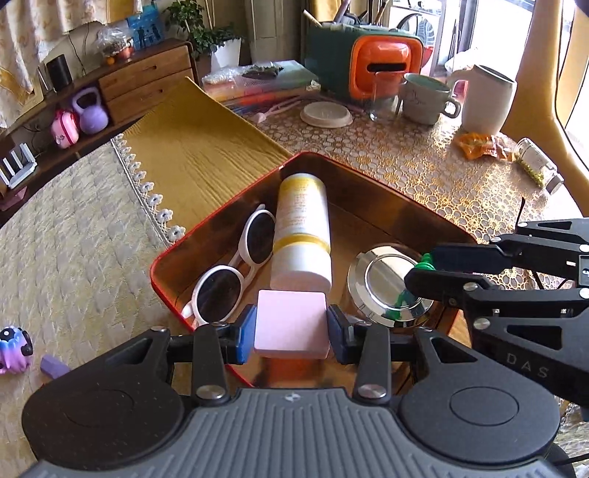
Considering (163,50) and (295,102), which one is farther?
(163,50)

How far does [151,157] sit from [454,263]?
407 mm

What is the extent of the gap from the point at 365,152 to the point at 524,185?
0.285 meters

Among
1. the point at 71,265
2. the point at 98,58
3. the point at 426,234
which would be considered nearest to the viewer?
the point at 426,234

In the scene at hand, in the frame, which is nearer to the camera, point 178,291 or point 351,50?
point 178,291

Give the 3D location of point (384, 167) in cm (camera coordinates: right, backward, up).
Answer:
(12.1, -33.8, 10.1)

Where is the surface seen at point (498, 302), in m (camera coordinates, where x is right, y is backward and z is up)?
(0.090, -0.094, -0.025)

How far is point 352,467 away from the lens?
3.7 centimetres

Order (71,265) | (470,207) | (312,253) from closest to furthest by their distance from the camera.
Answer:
(312,253), (71,265), (470,207)

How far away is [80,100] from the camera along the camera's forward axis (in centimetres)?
99.8

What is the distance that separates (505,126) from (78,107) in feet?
6.352

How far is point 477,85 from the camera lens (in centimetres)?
33.5

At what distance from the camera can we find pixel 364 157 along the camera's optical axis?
0.351 meters

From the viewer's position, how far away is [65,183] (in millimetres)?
352

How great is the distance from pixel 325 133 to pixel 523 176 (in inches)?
14.06

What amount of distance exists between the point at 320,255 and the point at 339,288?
0.165ft

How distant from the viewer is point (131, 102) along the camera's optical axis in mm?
1147

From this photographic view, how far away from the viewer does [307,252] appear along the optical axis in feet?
0.629

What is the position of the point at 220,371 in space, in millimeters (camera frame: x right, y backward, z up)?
(-19, -68, -35)

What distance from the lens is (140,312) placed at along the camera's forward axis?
22.0 centimetres

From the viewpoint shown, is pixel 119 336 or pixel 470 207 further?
pixel 470 207

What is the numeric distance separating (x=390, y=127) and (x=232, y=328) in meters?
0.419

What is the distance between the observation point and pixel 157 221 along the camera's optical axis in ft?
0.936
